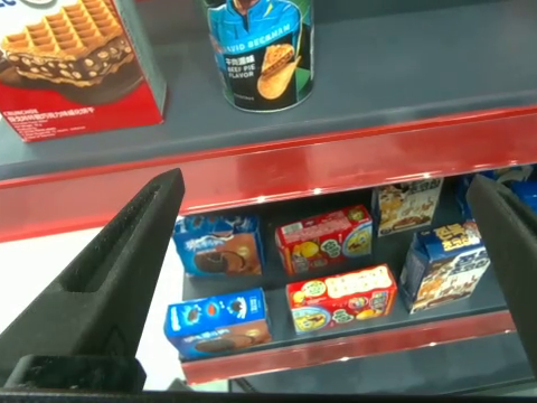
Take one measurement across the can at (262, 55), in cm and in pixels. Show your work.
Actual span ≈ 6.1 cm
Edges: (215, 55), (312, 55)
Span in the image = 312 − 215 = 97 px
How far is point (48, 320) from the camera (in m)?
0.071
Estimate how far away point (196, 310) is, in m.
0.503
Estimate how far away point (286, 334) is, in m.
0.558
